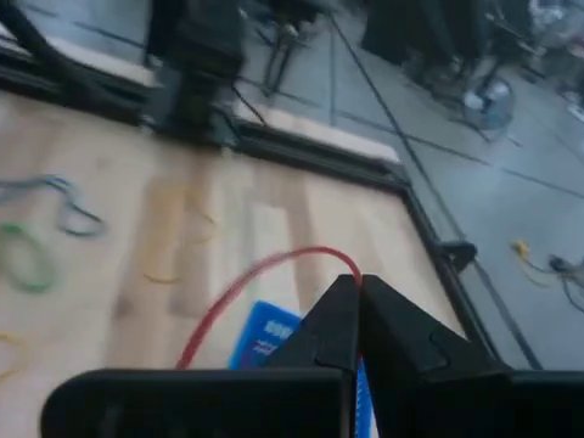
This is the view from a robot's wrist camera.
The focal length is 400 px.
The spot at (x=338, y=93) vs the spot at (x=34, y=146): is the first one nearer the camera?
no
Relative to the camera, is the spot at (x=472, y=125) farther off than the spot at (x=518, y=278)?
yes
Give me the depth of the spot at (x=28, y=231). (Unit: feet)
1.2
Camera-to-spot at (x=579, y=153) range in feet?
14.6
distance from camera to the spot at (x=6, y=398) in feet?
0.9
